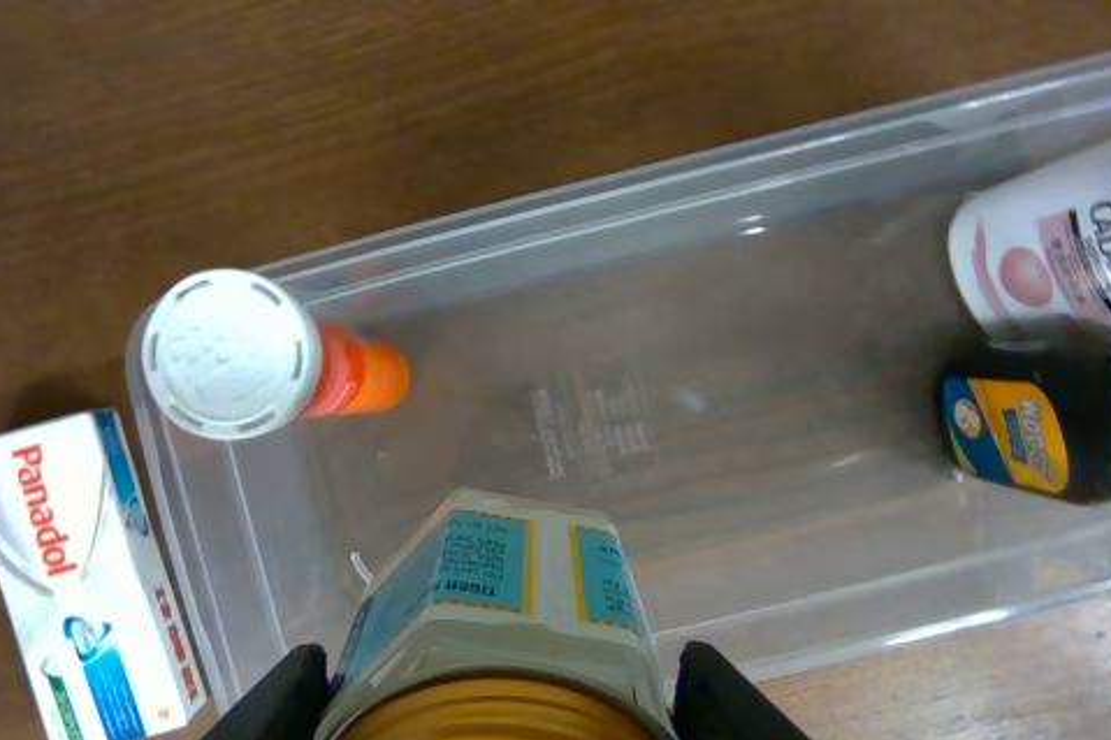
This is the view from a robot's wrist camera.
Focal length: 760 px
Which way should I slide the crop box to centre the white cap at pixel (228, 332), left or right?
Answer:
Left.
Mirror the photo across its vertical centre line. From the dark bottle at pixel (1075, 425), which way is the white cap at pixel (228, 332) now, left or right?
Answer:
Right.
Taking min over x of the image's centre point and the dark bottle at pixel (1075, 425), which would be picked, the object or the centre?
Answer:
The centre.
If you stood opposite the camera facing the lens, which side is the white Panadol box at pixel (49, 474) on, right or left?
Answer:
Right.
